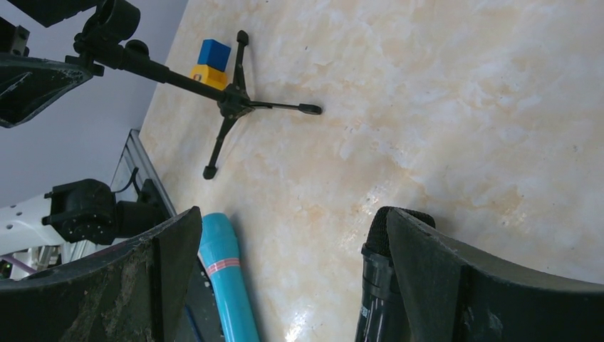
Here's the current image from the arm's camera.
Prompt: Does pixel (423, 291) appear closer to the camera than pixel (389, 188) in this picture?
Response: yes

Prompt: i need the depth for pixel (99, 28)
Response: ~24.2 centimeters

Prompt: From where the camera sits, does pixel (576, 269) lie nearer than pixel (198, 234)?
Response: no

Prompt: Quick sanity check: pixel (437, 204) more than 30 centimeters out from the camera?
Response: no

